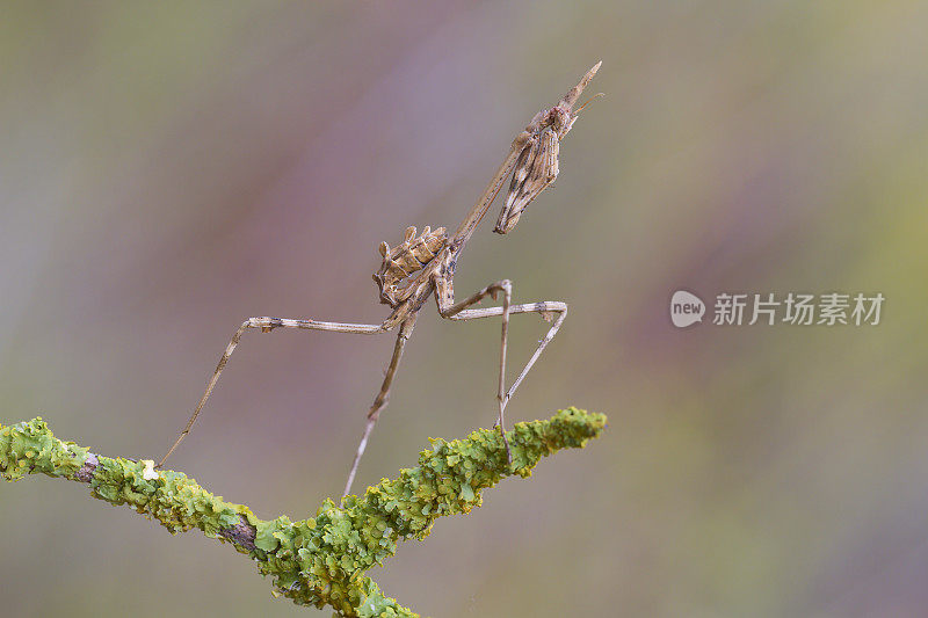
1. Please estimate the real-world length of the brown praying mantis, taking its longest visible dimension. (in m) Leave out the unit.
0.054
